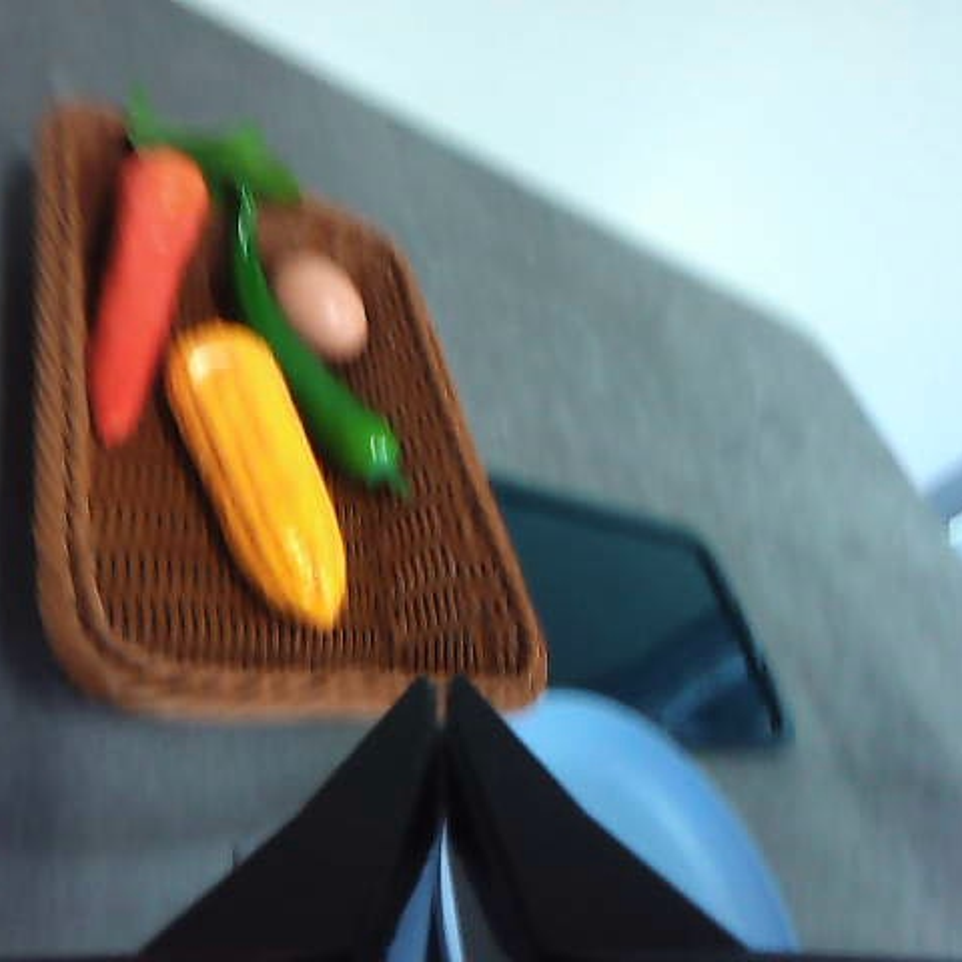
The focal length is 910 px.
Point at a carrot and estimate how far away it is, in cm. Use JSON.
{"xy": [149, 281], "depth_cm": 37.8}
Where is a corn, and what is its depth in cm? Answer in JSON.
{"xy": [257, 475], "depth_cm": 34.6}
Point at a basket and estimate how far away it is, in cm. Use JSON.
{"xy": [109, 642], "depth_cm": 25.4}
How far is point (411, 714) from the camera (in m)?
0.108
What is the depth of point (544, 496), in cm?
55.6
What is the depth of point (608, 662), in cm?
49.7
